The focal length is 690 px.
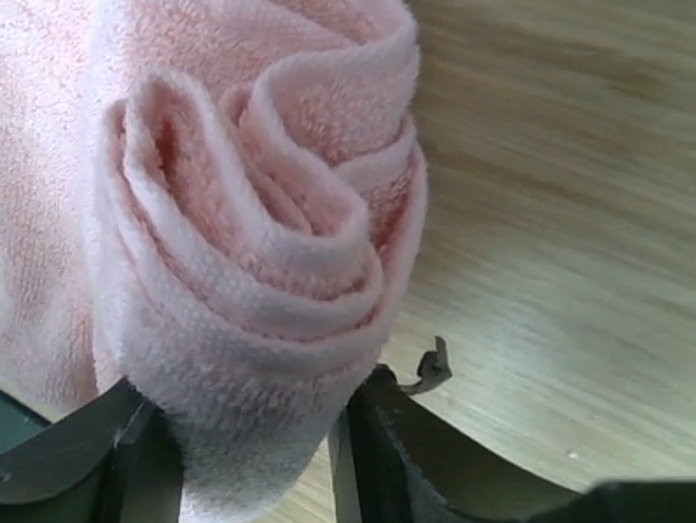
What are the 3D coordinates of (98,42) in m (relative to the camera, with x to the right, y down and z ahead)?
(-0.051, -0.044, 0.134)

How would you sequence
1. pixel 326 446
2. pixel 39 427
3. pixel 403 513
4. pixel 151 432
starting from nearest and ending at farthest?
pixel 403 513 → pixel 151 432 → pixel 326 446 → pixel 39 427

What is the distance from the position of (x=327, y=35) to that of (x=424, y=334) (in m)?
0.074

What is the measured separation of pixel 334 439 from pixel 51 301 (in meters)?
0.102

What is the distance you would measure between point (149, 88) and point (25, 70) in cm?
5.9

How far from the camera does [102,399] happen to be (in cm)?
10.0

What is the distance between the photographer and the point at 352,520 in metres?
0.109

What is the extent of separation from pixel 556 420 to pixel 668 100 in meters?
0.078

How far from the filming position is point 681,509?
0.035m

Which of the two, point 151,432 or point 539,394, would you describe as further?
point 539,394

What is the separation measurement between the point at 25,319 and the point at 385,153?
134 millimetres

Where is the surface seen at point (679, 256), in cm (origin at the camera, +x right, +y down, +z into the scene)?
(5.6, -0.1, 12.2)

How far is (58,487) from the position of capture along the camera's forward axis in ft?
0.210

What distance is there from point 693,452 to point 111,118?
5.18 inches

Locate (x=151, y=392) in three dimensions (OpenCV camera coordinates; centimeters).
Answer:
(-3.1, 2.1, 10.4)

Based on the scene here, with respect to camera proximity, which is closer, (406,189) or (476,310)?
(406,189)

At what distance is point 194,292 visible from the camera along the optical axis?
10.4 cm

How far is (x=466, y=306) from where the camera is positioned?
151 mm

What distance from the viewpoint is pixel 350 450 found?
0.364ft

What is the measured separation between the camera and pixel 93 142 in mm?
149

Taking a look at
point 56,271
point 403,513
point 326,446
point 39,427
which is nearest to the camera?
point 403,513

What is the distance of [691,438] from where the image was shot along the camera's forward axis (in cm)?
14.4

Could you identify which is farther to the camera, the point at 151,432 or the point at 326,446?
the point at 326,446
